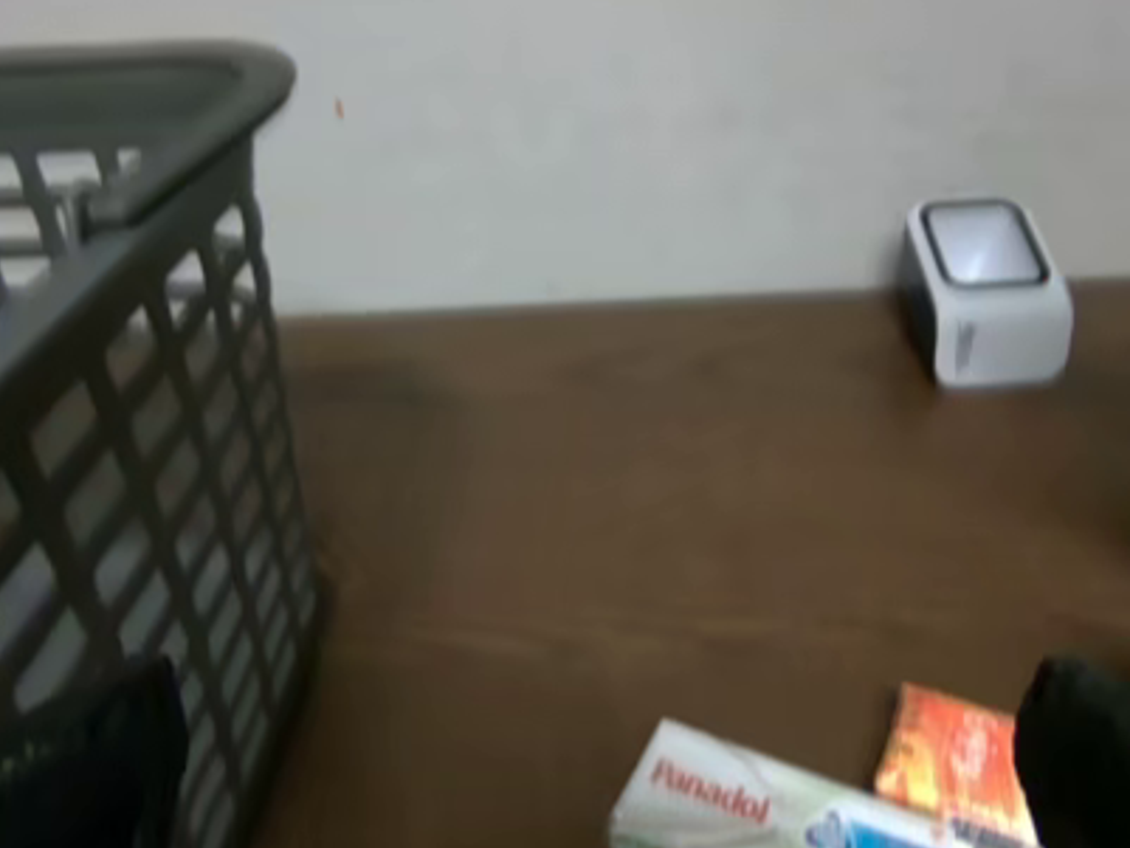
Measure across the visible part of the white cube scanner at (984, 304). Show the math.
Actual span ≈ 12.8 cm
Endpoints: (984, 201), (984, 387)
Apparent span = 387 - 201 = 186 px
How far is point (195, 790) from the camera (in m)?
0.300
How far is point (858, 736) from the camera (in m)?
0.397
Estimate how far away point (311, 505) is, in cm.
54.0
